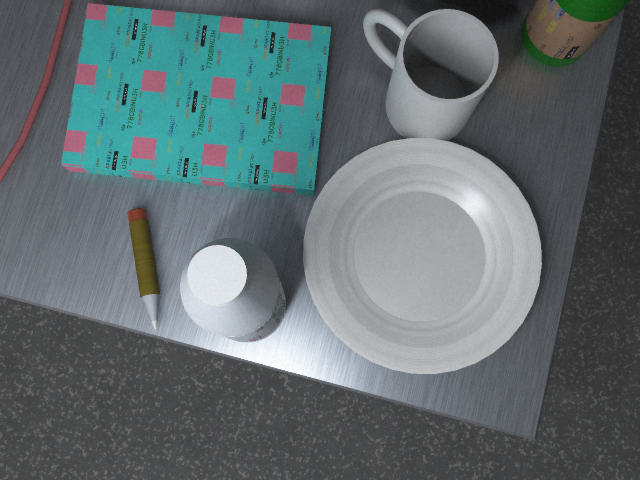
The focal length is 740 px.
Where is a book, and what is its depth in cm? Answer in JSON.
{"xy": [198, 99], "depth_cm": 55.0}
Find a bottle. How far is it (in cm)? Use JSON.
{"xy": [233, 290], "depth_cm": 36.9}
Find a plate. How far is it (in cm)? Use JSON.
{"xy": [422, 255], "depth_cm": 54.6}
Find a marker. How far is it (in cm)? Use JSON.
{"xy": [144, 261], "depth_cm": 53.4}
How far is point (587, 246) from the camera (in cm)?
130.1
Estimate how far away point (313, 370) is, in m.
0.535
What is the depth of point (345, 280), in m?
0.538
